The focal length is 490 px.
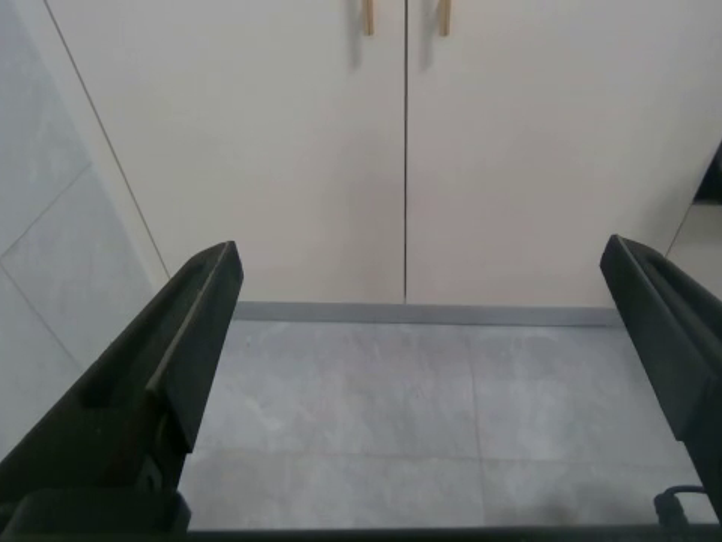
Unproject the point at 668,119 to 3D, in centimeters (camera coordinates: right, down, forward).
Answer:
(39.7, -19.6, 60.8)

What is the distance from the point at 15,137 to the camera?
0.561 meters

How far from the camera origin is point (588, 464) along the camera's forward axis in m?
0.779

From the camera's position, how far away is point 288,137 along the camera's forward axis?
2.176 ft

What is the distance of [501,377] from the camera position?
0.903m

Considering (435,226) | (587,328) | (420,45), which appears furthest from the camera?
(587,328)

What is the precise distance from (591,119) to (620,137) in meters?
0.051

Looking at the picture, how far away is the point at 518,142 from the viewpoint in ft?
2.117

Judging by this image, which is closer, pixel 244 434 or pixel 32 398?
pixel 32 398

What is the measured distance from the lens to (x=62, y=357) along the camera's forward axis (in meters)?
0.640

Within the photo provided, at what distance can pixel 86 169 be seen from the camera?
68.7 centimetres

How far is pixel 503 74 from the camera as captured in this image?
1.916ft

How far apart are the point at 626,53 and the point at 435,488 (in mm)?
669

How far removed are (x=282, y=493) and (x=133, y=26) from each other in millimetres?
680

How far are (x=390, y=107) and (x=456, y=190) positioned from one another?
16.0cm

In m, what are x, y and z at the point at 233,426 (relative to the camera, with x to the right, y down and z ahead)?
(-0.222, 0.273, 0.865)

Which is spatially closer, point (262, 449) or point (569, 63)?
point (569, 63)

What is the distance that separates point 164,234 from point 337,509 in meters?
0.512

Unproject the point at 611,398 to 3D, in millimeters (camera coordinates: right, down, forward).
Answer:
(454, 230, 857)

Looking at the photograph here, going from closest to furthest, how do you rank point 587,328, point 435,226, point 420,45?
point 420,45 < point 435,226 < point 587,328

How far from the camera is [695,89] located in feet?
1.899

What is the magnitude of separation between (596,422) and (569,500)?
0.154 metres

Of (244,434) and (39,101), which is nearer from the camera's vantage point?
(39,101)
